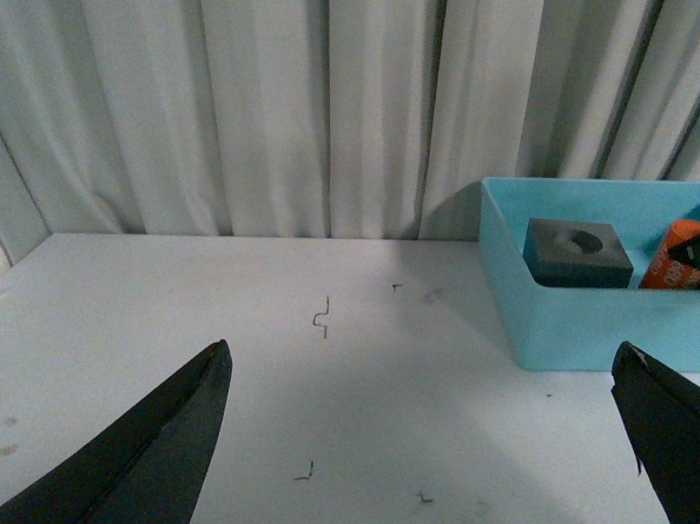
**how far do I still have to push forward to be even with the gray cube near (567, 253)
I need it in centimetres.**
Approx. 33 cm.

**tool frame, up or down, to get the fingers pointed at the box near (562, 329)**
Down.

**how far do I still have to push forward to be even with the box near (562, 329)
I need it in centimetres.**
Approx. 24 cm.

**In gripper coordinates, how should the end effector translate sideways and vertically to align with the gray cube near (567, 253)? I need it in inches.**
Right by 8 in, down by 7 in.

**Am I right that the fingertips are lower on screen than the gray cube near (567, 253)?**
Yes.

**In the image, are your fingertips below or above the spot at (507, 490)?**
Above.

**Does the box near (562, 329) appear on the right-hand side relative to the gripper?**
Yes.

